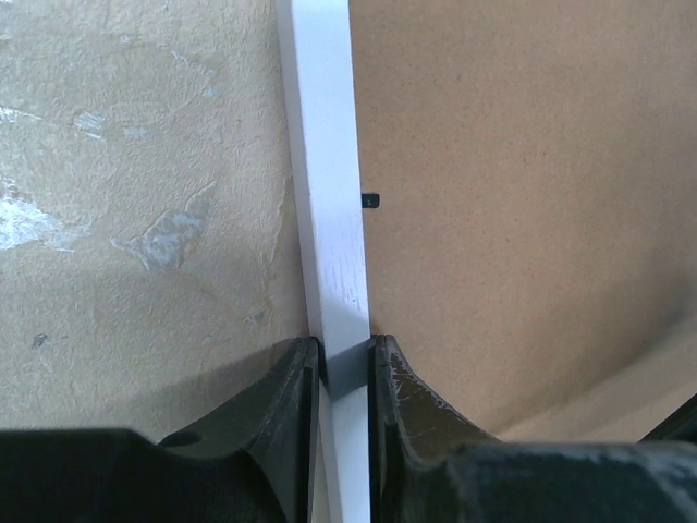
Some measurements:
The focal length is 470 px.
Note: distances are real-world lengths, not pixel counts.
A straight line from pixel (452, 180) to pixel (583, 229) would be 6.6 cm long.
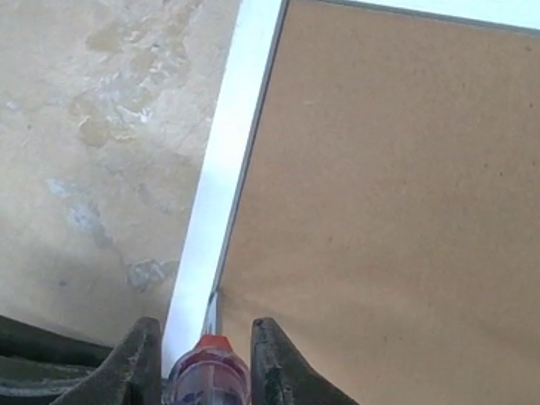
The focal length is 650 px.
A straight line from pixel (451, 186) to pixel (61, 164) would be 15.8 cm long.
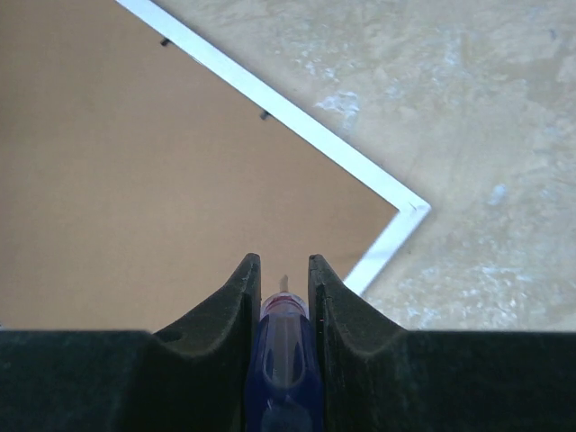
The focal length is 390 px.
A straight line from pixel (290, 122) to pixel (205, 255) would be 12.2 cm long.
